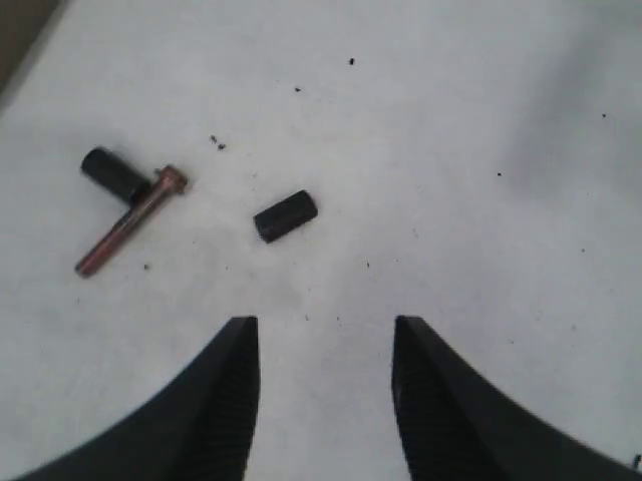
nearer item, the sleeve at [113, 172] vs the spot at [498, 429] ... The spot at [498, 429]
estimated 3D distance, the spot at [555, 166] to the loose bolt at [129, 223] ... 26cm
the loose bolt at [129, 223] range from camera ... 26cm
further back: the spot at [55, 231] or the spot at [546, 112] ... The spot at [546, 112]
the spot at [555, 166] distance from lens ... 32cm
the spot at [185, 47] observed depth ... 30cm
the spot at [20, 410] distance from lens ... 24cm
